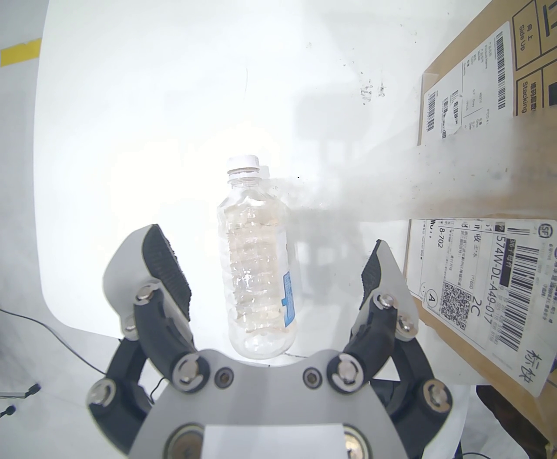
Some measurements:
> i need the depth for point [330, 164]
around 0.213 meters
> Say the depth of point [48, 149].
around 0.244 meters
> Work out which of point [269, 41] and point [54, 366] is closer to the camera.
point [269, 41]
> i need the depth for point [68, 48]
around 0.223 meters
